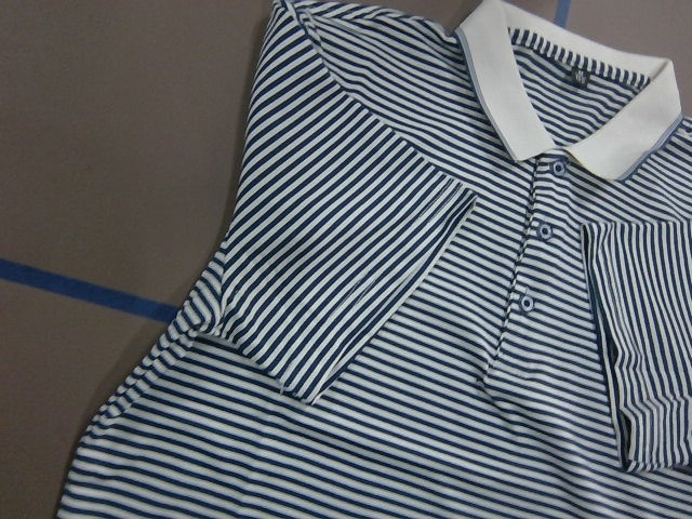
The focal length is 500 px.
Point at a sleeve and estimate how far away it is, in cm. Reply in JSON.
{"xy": [638, 262], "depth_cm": 35.3}
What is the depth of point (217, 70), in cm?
30.7
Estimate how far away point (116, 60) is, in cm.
29.2
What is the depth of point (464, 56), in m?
0.344
